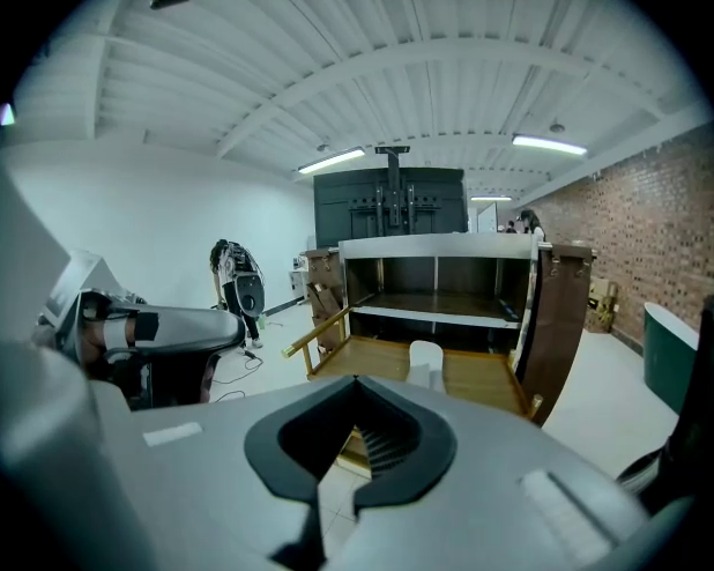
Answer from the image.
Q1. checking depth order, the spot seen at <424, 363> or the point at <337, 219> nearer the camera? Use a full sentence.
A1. From the camera's viewpoint, the closer of the spot seen at <424, 363> and the point at <337, 219> is the spot seen at <424, 363>.

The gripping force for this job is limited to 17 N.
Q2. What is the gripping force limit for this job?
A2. The gripping force limit is 17 N.

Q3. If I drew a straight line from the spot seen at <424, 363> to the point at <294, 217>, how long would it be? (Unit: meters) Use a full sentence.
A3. From the spot seen at <424, 363> to the point at <294, 217> it is 3.88 meters.

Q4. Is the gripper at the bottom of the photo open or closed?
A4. The gripper appears to be open, with a gap between its jaws.

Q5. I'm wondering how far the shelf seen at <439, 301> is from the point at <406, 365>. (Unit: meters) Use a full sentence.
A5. The direct distance between the point at <406, 365> and the shelf seen at <439, 301> works out to 0.43 meters.

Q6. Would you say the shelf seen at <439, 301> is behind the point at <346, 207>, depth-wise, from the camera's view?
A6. no

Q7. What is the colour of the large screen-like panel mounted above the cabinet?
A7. The panel is black.

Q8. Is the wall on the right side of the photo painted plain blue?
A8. No, it is not.

